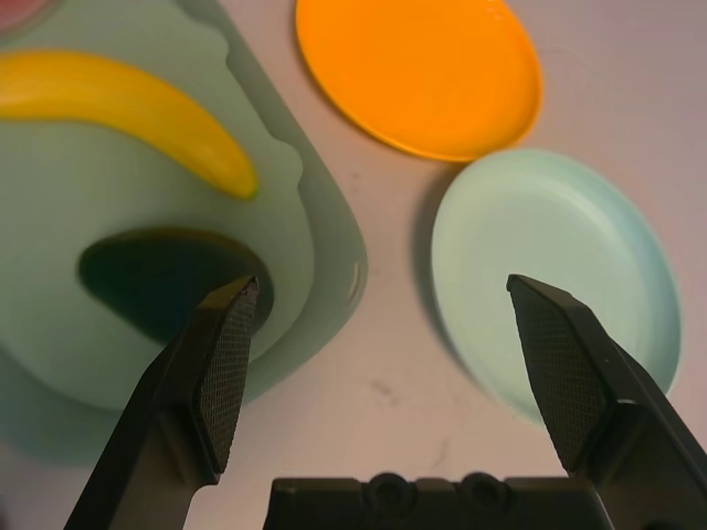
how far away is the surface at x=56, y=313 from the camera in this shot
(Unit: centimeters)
Depth: 21.7 centimeters.
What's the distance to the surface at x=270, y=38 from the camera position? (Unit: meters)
0.300 meters, roughly.
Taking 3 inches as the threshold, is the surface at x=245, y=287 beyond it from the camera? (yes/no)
Yes.
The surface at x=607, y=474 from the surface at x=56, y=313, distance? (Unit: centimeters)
It's about 23.8 centimeters.
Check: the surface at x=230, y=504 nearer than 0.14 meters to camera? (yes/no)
No.
